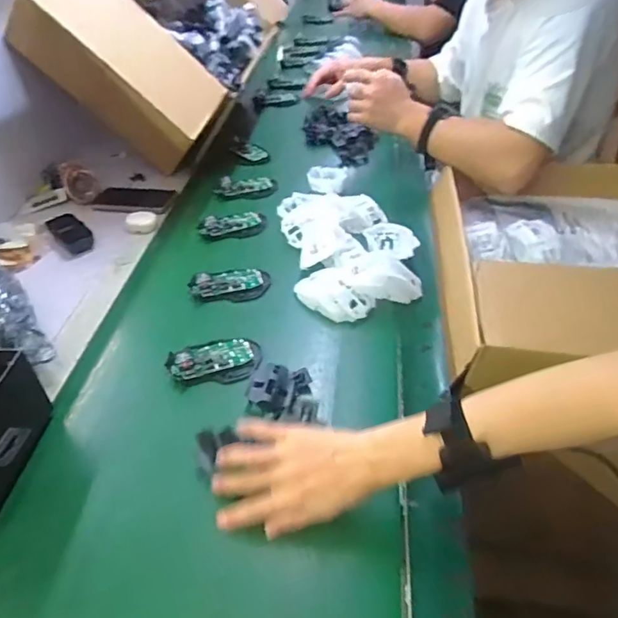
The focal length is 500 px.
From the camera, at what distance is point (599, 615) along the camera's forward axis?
82.5 cm

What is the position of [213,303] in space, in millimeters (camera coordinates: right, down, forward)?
(-140, -5, 719)

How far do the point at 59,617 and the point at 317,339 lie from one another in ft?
1.414

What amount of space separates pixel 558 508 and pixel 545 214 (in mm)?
513

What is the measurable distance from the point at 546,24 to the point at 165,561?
103.5 centimetres

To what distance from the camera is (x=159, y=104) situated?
0.828 meters

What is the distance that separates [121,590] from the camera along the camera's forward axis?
43.4cm

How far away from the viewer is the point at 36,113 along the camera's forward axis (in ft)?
3.534

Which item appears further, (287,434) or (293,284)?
(293,284)

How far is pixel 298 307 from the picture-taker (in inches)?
28.08

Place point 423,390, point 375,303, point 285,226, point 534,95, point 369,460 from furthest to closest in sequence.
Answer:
point 534,95 → point 285,226 → point 375,303 → point 423,390 → point 369,460

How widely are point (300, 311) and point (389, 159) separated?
1.805 feet

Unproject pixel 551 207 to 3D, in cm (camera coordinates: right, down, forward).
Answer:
(44.0, -17.5, 101.0)

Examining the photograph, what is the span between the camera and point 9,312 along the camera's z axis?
56.2 cm

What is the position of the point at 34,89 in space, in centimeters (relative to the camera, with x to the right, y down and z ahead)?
(-57.6, -45.0, 106.5)

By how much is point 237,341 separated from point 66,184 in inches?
22.79

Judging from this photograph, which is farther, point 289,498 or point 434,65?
point 434,65

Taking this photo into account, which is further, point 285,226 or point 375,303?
point 285,226

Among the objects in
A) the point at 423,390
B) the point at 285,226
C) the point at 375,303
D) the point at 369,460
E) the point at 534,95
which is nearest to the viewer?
the point at 369,460

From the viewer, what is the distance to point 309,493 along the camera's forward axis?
421 mm

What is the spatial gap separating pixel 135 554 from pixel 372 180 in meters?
0.833

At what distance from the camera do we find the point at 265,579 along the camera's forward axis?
48.3 centimetres

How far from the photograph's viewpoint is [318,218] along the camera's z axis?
2.753ft
